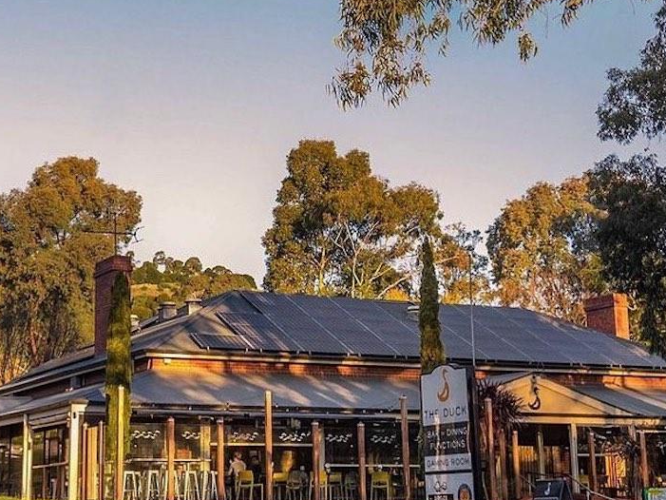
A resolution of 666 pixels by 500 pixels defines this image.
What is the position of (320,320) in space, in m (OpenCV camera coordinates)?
(-0.35, 2.00, 32.51)

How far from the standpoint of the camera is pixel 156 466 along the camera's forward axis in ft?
82.9

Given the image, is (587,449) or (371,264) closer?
(587,449)

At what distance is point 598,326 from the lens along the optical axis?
4066cm

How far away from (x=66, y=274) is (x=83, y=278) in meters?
0.81

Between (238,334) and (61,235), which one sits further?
(61,235)

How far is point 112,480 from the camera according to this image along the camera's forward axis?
877 inches

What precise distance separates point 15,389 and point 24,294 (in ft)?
64.5

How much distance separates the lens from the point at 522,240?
209 feet

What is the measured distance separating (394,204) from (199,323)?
94.2 feet

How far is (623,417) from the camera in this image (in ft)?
93.9

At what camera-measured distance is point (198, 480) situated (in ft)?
82.9

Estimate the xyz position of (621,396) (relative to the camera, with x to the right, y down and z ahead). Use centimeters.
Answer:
(794, 404, 3200)

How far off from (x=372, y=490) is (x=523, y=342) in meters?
9.97

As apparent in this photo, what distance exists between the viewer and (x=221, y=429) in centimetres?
2379

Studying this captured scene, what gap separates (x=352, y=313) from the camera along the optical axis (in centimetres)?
3392

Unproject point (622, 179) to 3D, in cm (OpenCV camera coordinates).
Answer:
(614, -150, 2467)

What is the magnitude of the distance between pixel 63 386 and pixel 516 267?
35.9m

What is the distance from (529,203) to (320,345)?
117 feet

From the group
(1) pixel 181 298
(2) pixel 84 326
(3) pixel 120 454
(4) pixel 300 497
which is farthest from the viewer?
(1) pixel 181 298

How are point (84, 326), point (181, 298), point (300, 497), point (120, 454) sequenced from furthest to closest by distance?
1. point (181, 298)
2. point (84, 326)
3. point (300, 497)
4. point (120, 454)

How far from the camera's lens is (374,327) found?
3291cm

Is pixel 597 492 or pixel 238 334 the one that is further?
pixel 238 334
